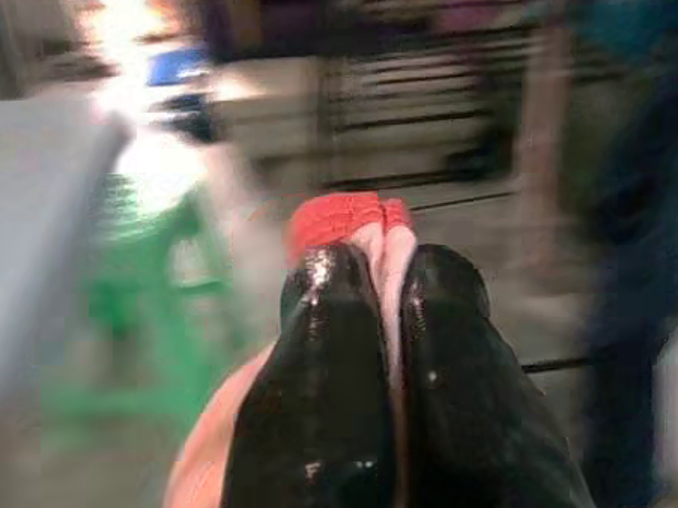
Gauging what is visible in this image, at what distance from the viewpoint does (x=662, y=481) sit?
0.93 metres

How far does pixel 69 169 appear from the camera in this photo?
0.41 m

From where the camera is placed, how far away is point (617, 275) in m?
0.85

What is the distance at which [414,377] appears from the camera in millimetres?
67

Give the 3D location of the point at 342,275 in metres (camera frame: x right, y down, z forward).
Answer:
(0.000, 0.003, 0.081)

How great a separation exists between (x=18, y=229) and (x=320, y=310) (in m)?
0.33

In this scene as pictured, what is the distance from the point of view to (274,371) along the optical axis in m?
0.07

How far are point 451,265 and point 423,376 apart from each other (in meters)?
0.02

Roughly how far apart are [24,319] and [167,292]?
24.67 inches

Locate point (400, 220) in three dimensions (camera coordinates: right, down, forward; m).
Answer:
(0.010, -0.006, 0.102)

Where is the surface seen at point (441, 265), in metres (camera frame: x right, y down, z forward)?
(0.014, 0.002, 0.084)

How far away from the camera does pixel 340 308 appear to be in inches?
2.88

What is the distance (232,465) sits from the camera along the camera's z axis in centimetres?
6.1

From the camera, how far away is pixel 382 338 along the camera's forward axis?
0.07m

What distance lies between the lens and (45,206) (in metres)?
0.37

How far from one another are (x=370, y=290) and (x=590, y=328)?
0.88 metres
